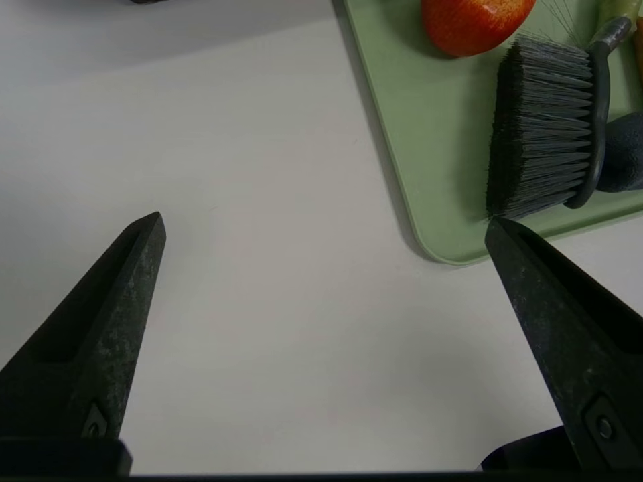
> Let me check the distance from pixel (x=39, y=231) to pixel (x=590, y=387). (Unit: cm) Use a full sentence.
The distance separating pixel (x=39, y=231) and pixel (x=590, y=387) is roughly 35.3 cm.
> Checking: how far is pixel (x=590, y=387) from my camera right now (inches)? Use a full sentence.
From the lens, pixel (x=590, y=387) is about 3.3 in away.
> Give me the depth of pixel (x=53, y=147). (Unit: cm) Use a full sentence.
From the viewpoint of this photo, pixel (x=53, y=147) is 32.2 cm away.
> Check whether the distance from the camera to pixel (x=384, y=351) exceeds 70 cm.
no
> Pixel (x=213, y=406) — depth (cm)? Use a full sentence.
Pixel (x=213, y=406) sits 31.5 cm from the camera.
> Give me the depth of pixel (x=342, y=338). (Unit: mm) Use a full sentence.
Pixel (x=342, y=338) is at a depth of 332 mm.
